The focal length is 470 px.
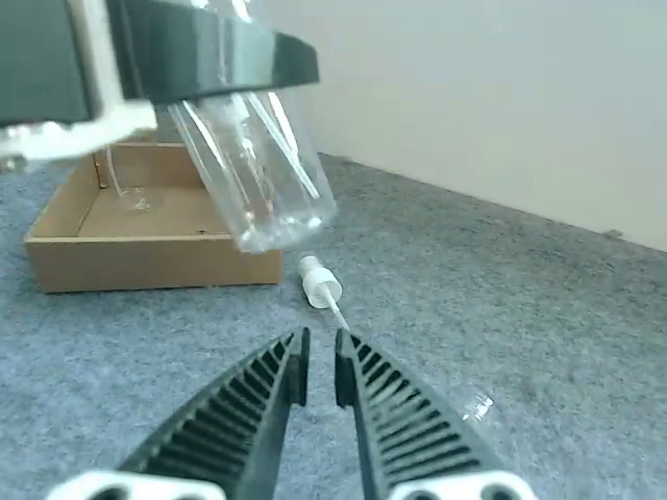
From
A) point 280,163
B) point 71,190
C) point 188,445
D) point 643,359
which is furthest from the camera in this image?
point 71,190

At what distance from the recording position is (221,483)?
8.0cm

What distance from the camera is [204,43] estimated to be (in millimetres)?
105

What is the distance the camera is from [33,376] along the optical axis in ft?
0.813

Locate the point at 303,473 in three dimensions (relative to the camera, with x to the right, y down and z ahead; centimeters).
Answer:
(-1.9, 10.2, 21.6)

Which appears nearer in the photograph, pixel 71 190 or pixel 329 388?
pixel 329 388

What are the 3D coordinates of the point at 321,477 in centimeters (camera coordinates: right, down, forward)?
(-1.1, 10.4, 21.5)

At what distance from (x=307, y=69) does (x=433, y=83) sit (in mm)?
327

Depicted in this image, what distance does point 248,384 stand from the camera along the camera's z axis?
4.20 inches

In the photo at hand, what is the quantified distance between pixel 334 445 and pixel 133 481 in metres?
0.171

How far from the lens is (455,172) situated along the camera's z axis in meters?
0.461

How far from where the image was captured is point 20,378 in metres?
0.246

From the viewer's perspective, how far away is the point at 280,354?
0.121 m

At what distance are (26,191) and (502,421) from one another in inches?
16.30

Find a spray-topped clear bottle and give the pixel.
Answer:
(256,168)

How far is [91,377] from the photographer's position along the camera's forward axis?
25.0 centimetres

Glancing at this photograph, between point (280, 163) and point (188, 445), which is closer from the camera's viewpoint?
point (188, 445)

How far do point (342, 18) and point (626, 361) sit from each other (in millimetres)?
368
